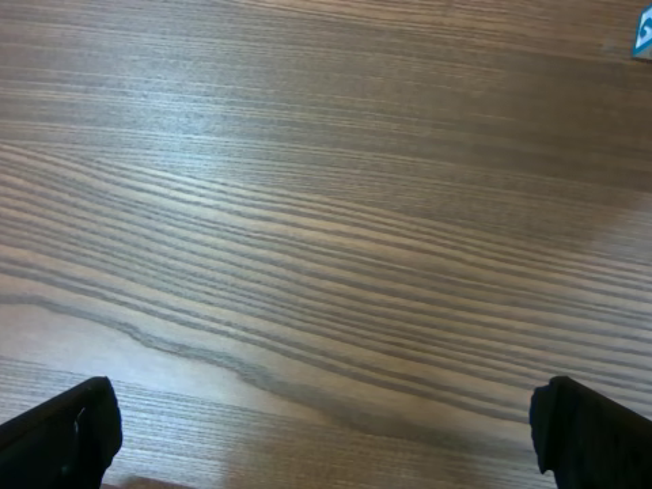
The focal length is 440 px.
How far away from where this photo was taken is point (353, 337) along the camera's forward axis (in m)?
0.296

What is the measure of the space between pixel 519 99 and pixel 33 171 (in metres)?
0.338

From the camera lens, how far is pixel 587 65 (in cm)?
28.0

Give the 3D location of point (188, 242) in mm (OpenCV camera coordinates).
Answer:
(-95, -1, 305)

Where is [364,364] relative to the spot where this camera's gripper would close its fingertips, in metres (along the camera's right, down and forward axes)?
(0.026, 0.047, 0.200)

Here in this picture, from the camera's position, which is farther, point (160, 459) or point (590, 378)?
point (160, 459)

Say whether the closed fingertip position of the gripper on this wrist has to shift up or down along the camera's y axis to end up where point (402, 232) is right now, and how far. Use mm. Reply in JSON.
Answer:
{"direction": "up", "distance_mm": 42}

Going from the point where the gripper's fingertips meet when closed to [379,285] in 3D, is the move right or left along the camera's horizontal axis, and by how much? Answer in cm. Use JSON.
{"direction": "right", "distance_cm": 3.5}

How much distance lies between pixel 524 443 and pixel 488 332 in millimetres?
78

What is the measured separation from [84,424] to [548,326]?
0.278 meters

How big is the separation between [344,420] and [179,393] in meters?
0.116

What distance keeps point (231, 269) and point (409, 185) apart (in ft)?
0.435

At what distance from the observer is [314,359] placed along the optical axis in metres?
0.299

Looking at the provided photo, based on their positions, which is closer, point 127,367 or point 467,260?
point 467,260

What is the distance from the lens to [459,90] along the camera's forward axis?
0.287m

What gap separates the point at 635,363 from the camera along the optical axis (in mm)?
280

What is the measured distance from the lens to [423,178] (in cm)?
29.0

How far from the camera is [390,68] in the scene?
29.1 cm

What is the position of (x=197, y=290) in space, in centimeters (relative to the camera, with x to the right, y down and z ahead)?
(-8.8, 3.1, 30.5)

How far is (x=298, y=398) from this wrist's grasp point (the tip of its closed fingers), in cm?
21.8

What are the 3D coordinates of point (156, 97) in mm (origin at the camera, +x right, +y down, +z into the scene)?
(-117, -102, 306)

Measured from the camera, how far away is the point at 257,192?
300mm

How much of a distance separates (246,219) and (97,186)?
109 mm

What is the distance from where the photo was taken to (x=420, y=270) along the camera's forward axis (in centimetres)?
29.1
